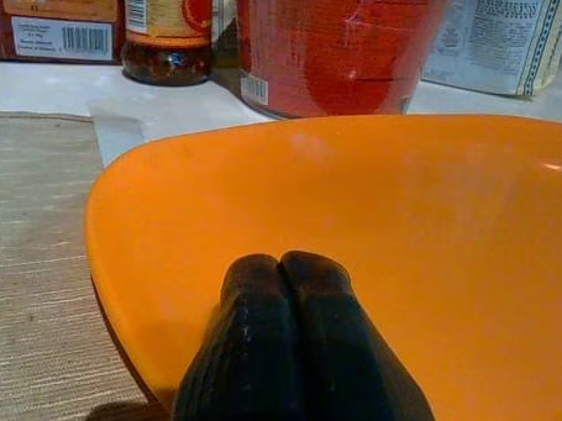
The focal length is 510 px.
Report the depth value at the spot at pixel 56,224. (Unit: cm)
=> 16.1
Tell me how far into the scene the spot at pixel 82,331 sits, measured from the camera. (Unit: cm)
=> 12.1
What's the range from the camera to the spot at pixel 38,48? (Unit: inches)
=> 12.8
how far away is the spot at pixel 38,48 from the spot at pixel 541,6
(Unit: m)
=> 0.330
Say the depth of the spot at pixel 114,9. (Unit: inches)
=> 12.9
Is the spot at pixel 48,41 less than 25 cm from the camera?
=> nope
